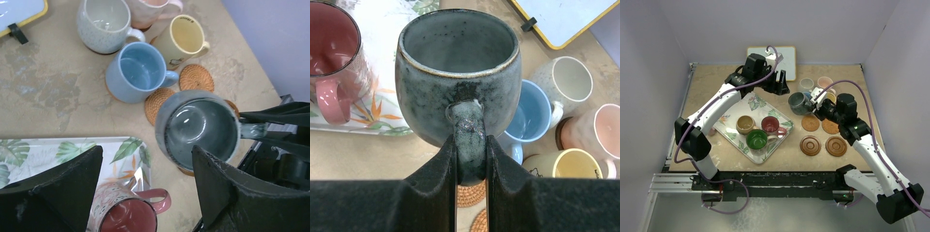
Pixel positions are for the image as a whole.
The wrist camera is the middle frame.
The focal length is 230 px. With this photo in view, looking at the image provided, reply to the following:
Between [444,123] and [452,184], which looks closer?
[452,184]

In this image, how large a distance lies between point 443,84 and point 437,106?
0.016m

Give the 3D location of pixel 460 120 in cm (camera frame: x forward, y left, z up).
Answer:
(12.6, 0.2, -0.2)

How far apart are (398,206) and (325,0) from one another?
36.5cm

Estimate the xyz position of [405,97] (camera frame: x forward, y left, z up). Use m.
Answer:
(0.154, 0.039, 0.012)

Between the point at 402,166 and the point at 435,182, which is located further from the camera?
the point at 402,166

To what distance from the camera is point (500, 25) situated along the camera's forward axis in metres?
0.169

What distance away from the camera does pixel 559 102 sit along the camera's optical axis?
13.82 inches

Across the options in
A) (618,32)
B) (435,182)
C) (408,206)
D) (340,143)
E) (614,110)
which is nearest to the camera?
(408,206)

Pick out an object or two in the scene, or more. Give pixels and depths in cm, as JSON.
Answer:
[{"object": "dark grey-blue cup", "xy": [457, 67], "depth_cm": 20.1}]

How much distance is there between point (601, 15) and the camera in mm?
427

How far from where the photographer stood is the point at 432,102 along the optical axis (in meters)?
0.141

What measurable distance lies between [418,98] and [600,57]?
514 mm

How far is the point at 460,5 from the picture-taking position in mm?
449

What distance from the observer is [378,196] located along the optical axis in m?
0.034

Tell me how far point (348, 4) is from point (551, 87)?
350 millimetres

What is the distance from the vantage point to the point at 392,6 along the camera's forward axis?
0.403 m

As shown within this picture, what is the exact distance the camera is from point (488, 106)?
143 mm
